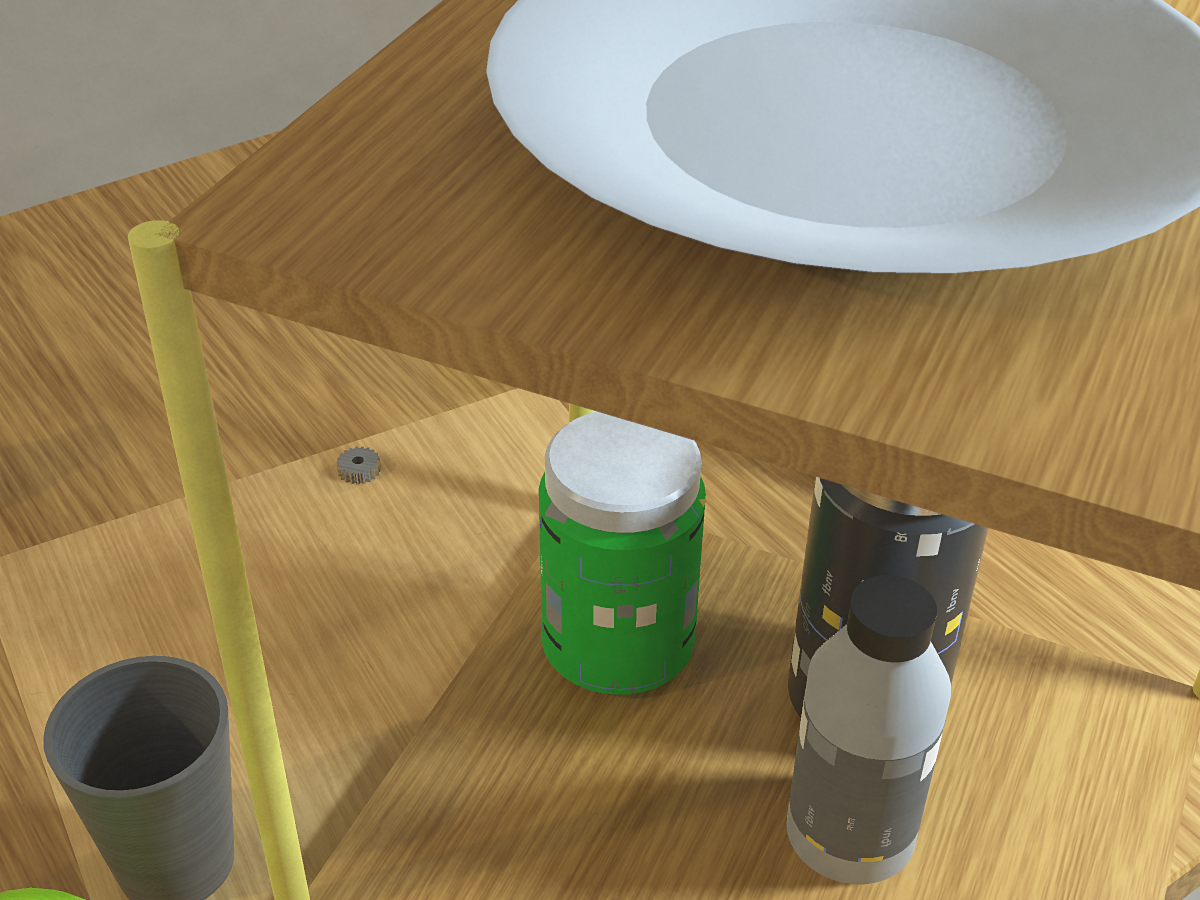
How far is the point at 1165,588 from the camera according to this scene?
0.759m

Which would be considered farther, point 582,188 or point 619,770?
point 619,770

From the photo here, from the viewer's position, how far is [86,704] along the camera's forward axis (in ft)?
1.958

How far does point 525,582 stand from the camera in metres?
0.737

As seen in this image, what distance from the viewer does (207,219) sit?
40.7cm

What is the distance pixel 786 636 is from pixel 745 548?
5.9 cm

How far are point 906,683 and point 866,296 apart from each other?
0.209 m

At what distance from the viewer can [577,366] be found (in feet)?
1.204

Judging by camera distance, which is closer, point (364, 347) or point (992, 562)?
point (992, 562)

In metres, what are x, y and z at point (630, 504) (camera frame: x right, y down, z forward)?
(0.012, 0.021, 0.611)

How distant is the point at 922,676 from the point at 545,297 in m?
0.243

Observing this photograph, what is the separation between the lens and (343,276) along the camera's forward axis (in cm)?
38.8

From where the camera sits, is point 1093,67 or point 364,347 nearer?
point 1093,67

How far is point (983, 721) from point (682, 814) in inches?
5.56

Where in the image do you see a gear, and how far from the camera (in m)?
(358, 465), 0.811 m

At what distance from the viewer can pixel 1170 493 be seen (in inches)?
13.01

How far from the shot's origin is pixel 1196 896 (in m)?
1.692

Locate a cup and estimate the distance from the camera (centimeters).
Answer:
(141, 747), 62.4 centimeters

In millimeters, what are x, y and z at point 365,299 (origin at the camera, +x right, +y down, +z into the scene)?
(-58, -37, 384)
